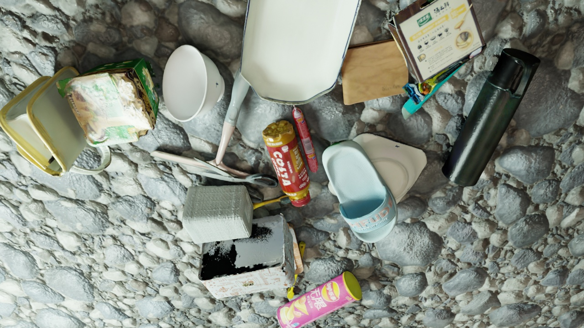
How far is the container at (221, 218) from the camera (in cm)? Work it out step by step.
Edges: (182, 214), (252, 214)
Real span parallel to the image plane ≈ 13.7 cm
Span in the image = 252 - 182 = 70 px
Focal length ≈ 420 px
Distance from the camera = focal length * real span / span in the image = 420 * 13.7 / 70 = 82.2 cm
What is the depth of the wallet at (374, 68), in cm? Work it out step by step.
Edges: (341, 76), (406, 66)
Real span parallel to the image plane ≈ 11.0 cm
Span in the image = sqrt((406 - 341)^2 + (76 - 66)^2) = 66 px
Distance from the camera = focal length * real span / span in the image = 420 * 11.0 / 66 = 70.0 cm
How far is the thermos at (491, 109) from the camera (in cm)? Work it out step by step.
Edges: (523, 52), (454, 183)
Real span parallel to the image plane ≈ 25.5 cm
Span in the image = sqrt((523 - 454)^2 + (183 - 52)^2) = 148 px
Distance from the camera = focal length * real span / span in the image = 420 * 25.5 / 148 = 72.4 cm
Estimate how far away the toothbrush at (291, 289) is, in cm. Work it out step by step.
Edges: (303, 241), (289, 300)
Real span parallel to the image plane ≈ 14.3 cm
Span in the image = sqrt((303 - 289)^2 + (300 - 241)^2) = 61 px
Distance from the camera = focal length * real span / span in the image = 420 * 14.3 / 61 = 98.5 cm
